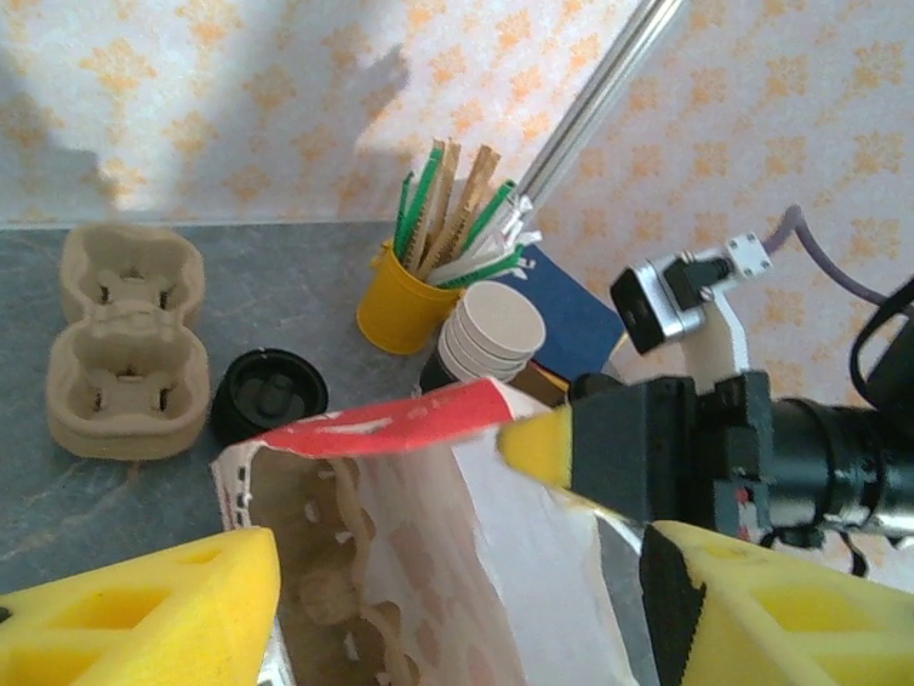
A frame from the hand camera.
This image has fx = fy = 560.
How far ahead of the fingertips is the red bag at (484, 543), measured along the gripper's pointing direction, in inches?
4.2in or so.
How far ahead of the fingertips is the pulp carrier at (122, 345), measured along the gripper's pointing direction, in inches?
12.8in or so.
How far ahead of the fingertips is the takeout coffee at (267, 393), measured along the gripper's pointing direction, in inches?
13.9in or so.
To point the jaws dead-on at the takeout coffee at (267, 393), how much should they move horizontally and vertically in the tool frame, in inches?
You'd move 6.6in to the left and 7.2in down.
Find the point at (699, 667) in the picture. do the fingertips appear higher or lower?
In the picture, the fingertips appear higher than the point at (699, 667).
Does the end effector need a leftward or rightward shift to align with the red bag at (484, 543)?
Right, I think.
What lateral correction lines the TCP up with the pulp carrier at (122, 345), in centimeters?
About 26.7cm to the left.
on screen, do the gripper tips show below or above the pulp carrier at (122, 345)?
In the photo, the gripper tips are below the pulp carrier at (122, 345).
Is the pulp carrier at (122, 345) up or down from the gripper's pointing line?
It's down in the gripper's frame.
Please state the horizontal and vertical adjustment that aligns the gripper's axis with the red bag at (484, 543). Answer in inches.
Move 0.5in to the right and 4.2in down.
